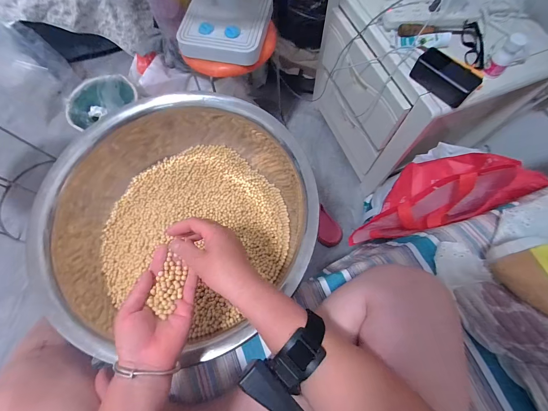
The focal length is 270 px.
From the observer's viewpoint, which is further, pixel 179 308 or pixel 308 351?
pixel 179 308

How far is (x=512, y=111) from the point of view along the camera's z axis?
0.814 meters

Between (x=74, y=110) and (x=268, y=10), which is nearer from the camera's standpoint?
(x=268, y=10)

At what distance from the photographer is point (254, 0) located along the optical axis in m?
0.753

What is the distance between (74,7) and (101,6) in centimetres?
9.9

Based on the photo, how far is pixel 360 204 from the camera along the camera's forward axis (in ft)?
3.364

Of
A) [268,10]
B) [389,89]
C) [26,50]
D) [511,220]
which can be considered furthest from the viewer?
[26,50]

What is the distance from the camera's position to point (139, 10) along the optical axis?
1.242m

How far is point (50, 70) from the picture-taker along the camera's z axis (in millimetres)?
1195

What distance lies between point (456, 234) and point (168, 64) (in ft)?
3.783

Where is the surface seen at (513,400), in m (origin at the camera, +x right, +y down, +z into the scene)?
(0.337, 0.275, 0.378)

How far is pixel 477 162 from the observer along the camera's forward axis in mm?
668

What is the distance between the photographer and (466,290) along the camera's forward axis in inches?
15.57

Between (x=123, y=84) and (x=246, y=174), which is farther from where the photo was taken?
(x=123, y=84)

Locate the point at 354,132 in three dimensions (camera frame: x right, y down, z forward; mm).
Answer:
(287, -258, 952)

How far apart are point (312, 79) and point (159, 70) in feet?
2.037

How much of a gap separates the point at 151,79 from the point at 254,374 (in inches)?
43.72

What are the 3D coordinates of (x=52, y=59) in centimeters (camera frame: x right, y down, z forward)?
(-97.4, -64.2, 118.3)

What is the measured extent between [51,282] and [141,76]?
87.9 centimetres

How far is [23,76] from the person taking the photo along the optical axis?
113.5cm

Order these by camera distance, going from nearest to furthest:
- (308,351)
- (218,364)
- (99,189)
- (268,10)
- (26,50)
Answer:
1. (308,351)
2. (218,364)
3. (99,189)
4. (268,10)
5. (26,50)

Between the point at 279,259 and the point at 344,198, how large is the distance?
0.639 metres

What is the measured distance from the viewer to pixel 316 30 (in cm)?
97.2
